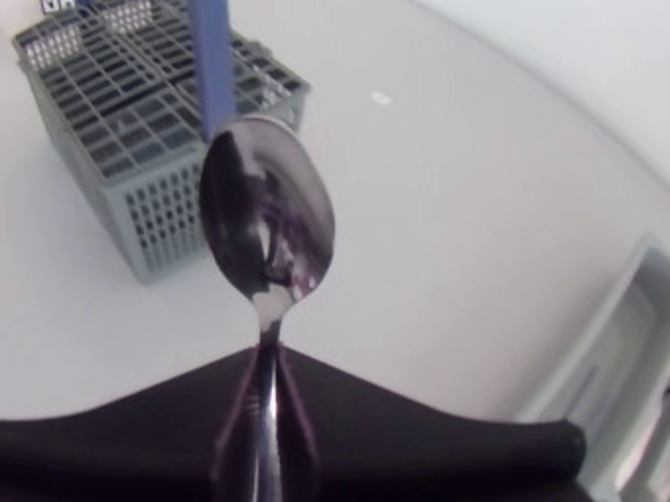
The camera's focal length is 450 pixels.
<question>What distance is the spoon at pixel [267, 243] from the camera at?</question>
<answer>~94 millimeters</answer>
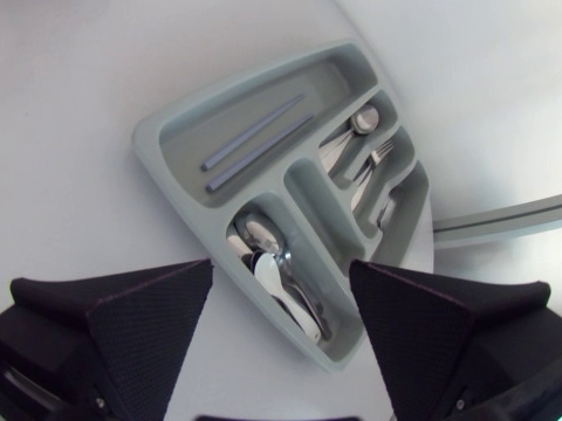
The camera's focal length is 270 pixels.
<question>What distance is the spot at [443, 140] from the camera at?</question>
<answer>~619 millimeters</answer>
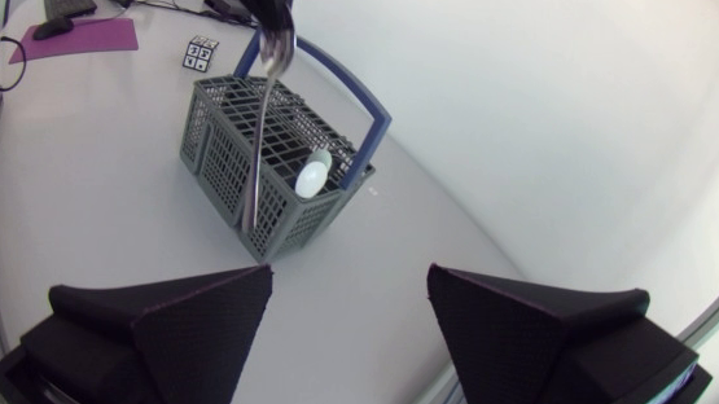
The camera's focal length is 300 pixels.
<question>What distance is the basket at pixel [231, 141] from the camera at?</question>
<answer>~285 millimeters</answer>
